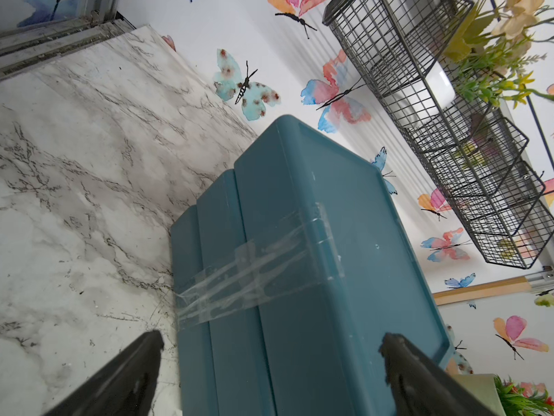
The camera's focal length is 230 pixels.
Any idea how far the surface at 273,304 is from the surface at 234,403?
Answer: around 3.6 in
Any idea how far the surface at 40,43 is from the surface at 479,175?
Answer: around 31.3 in
Any idea how far the surface at 496,57 is from the surface at 117,211?
Answer: around 20.7 in
What's the depth of the surface at 83,72 in this frame?
Answer: around 12.6 in
Compare the depth of the surface at 496,57 and the surface at 234,403; which is closer to the camera?
Answer: the surface at 234,403
How much greater is the camera distance to the surface at 479,175 than to the surface at 273,304?
Answer: around 13.4 in
